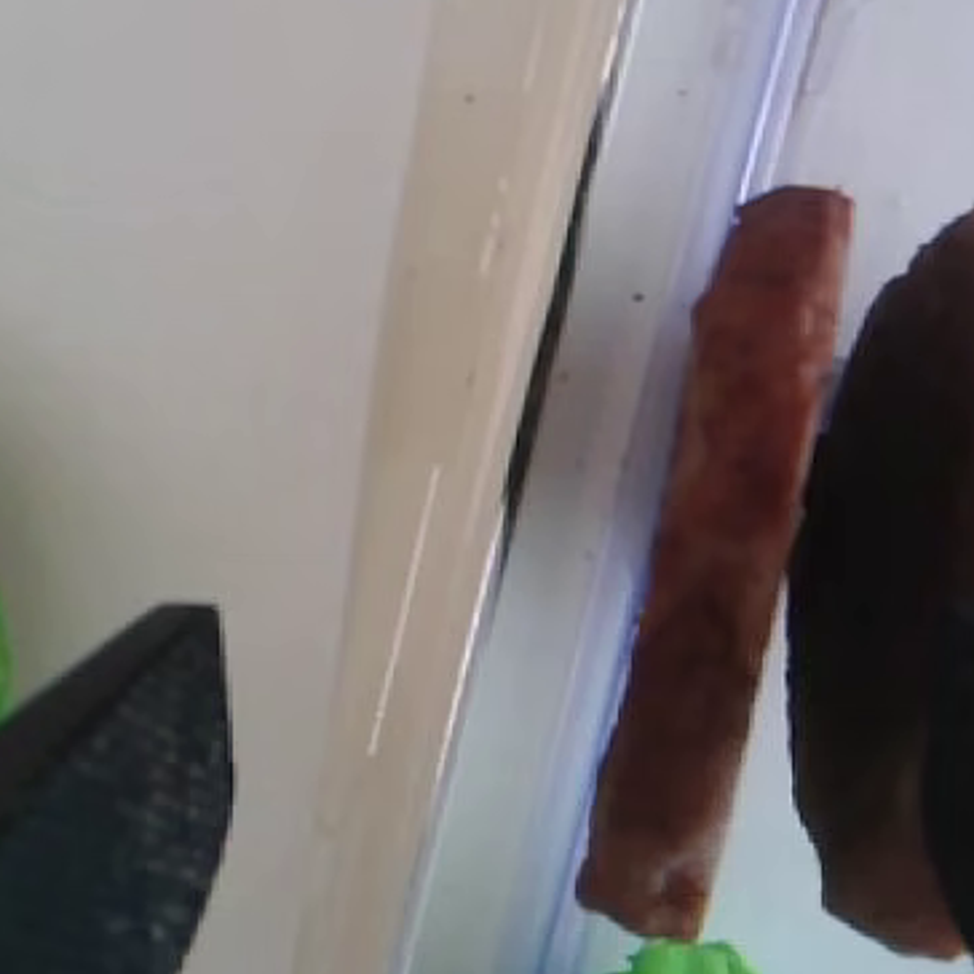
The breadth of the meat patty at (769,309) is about 12 mm.
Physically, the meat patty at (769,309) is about 81 mm in length.
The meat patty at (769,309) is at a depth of 127 mm.
